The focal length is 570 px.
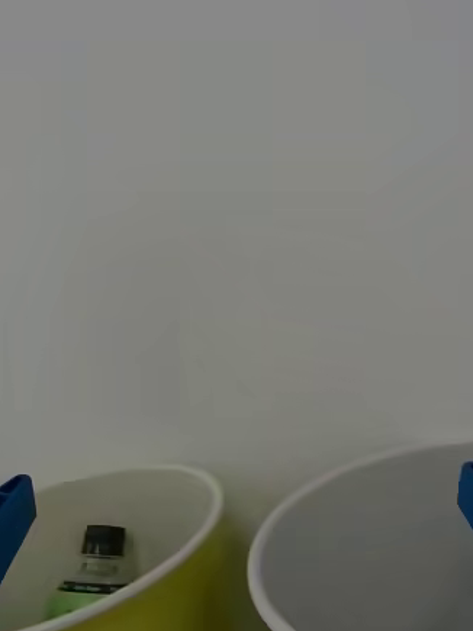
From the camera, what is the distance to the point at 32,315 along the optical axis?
1.466 ft

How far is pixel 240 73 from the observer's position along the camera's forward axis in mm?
355

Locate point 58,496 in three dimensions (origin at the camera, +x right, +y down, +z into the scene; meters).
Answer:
(-0.136, 0.139, 0.437)

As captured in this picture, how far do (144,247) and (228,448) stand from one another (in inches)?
6.00

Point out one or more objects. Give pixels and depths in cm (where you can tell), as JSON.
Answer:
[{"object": "gray bin", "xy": [425, 611]}, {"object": "green black-capped plastic bottle", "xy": [95, 560], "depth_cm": 40.7}]

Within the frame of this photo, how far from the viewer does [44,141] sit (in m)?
0.419

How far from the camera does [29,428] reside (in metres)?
0.469

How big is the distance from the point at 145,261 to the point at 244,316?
0.269ft

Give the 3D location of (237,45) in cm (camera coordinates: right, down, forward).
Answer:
(0.1, -16.8, 35.4)

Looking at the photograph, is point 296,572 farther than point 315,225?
No

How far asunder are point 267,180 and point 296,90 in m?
0.056

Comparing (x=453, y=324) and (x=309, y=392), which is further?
(x=309, y=392)

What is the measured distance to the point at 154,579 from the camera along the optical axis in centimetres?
28.7

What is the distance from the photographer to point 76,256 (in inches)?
16.59

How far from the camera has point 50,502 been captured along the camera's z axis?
1.426ft

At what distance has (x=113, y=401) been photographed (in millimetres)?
430

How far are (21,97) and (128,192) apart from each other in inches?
4.58

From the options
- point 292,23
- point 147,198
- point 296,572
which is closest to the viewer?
point 296,572
